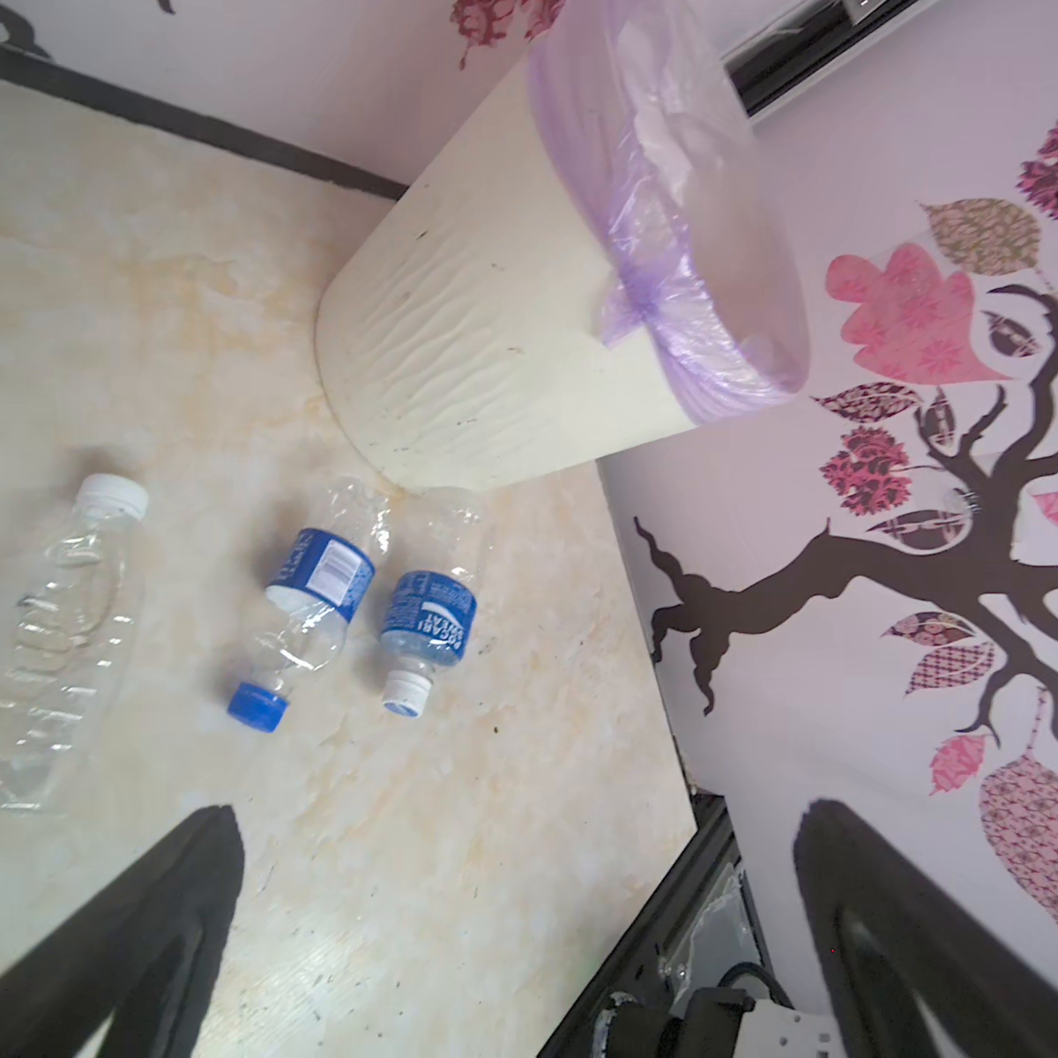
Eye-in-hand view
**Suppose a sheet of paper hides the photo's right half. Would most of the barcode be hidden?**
no

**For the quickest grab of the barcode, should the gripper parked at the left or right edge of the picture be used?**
left

